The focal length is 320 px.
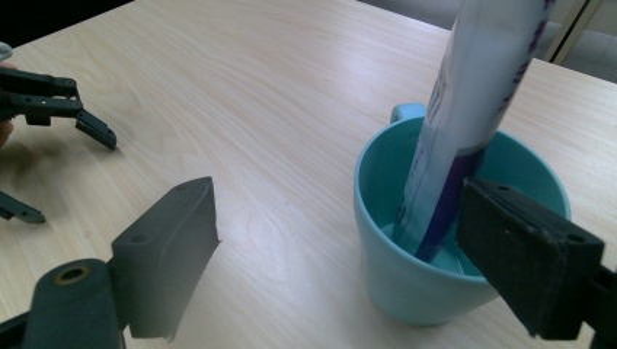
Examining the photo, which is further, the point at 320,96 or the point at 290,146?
the point at 320,96

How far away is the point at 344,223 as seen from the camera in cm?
24.1

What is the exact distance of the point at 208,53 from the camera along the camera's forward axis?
0.42 m

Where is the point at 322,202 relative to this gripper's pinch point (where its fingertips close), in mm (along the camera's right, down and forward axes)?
(3, 17, 142)

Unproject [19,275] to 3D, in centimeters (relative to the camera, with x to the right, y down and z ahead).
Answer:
(-21.4, 7.6, 23.4)

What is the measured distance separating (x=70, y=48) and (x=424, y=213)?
551mm

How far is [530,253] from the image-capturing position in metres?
0.07

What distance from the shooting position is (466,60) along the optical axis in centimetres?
8.4

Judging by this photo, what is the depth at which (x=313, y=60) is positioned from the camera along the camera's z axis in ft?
1.26

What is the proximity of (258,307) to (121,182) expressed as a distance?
17.7 cm

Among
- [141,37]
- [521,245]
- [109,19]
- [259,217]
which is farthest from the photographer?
[109,19]

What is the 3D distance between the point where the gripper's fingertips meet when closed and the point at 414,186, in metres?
0.05

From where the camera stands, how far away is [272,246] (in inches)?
9.20

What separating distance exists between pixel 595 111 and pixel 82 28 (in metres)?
0.69

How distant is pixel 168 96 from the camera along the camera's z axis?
364mm

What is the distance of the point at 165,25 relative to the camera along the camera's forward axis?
48.2cm

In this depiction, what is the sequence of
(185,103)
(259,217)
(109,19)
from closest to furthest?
1. (259,217)
2. (185,103)
3. (109,19)

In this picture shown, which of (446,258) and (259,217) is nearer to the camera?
(446,258)

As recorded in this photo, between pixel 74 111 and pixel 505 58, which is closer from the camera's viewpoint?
pixel 505 58

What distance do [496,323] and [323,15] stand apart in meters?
0.43

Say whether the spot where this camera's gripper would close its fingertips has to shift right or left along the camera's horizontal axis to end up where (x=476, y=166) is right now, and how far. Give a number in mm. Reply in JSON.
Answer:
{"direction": "right", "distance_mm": 44}

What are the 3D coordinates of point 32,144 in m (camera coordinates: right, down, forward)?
(-0.289, -0.031, 0.329)

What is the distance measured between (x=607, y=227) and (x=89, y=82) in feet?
1.78

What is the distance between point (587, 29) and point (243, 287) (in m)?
1.52

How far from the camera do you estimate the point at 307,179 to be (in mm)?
271

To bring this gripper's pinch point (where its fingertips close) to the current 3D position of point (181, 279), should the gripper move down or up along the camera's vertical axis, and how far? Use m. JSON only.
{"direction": "down", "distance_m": 0.018}

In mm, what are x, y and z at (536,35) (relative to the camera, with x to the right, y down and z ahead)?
(52, -32, 72)
